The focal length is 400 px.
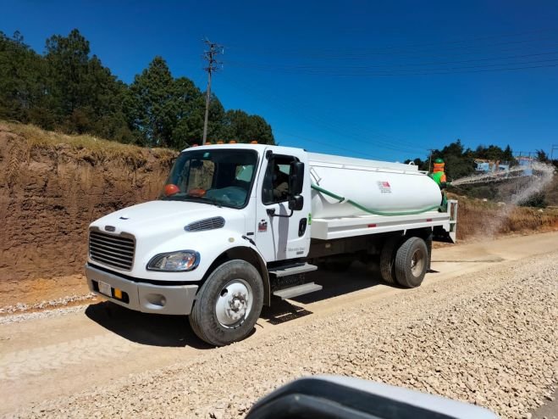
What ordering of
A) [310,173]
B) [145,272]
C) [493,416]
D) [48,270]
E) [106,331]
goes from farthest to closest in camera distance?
[48,270]
[310,173]
[106,331]
[145,272]
[493,416]

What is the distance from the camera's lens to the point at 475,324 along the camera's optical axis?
514 centimetres

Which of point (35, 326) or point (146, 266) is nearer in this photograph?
point (146, 266)

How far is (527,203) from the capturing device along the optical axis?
123 ft

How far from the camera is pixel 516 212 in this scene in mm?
27094

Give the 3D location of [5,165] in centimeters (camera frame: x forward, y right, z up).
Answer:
(843, -570, 91)

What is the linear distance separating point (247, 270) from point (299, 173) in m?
1.60

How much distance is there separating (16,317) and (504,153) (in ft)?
292

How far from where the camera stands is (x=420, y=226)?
9.16m

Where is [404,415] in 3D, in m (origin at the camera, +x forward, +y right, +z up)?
(1.16, 0.36, -0.59)

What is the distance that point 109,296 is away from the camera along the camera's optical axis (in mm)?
5211

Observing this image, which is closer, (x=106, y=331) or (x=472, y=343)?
(x=472, y=343)

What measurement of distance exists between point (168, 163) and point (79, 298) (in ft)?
14.7

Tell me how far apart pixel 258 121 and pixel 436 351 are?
70852 mm

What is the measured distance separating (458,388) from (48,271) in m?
8.07

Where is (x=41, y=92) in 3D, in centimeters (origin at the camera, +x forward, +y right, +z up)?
(3281, -1924, 945)

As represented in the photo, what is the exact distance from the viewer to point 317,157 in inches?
283

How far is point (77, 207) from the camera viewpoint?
9219mm

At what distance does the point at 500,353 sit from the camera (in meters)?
4.45

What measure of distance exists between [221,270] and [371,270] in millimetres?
6269

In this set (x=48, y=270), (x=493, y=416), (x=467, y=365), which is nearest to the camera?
(x=493, y=416)

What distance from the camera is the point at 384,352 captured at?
4.25m
